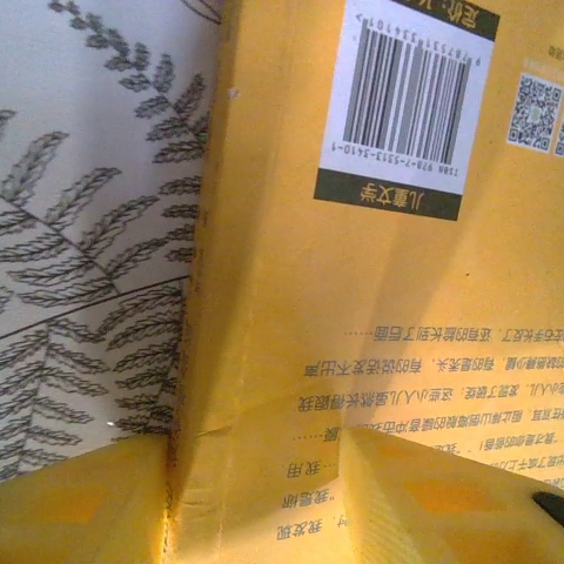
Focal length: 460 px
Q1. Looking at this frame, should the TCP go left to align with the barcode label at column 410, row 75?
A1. No

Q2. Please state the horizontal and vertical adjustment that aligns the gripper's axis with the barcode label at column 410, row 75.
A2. 27 mm right, 70 mm up

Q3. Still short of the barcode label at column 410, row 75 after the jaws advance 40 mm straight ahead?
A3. No

